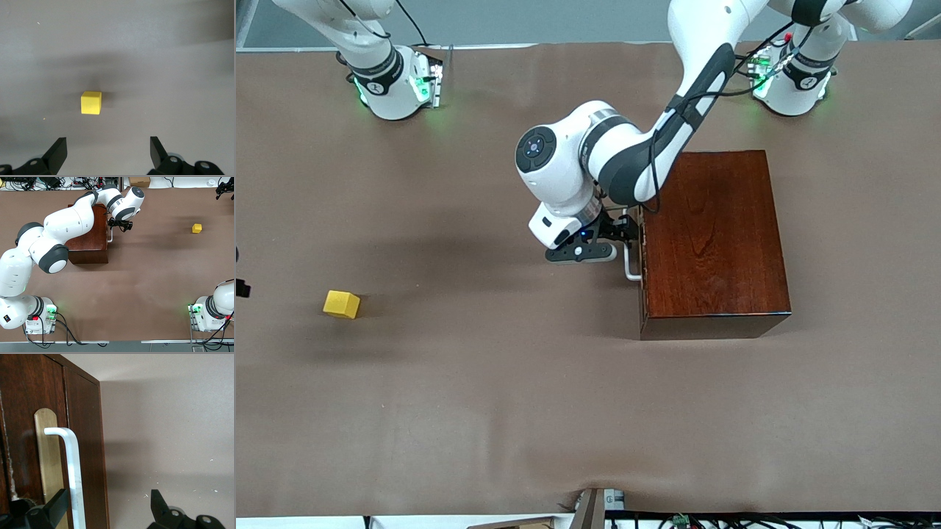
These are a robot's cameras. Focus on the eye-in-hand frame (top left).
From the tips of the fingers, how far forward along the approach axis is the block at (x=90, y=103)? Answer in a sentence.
Along where the gripper points, the separation between its tips and the block at (x=90, y=103) is 0.21 m.

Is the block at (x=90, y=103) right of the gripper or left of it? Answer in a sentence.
With the gripper as reference, the block at (x=90, y=103) sits to the left.

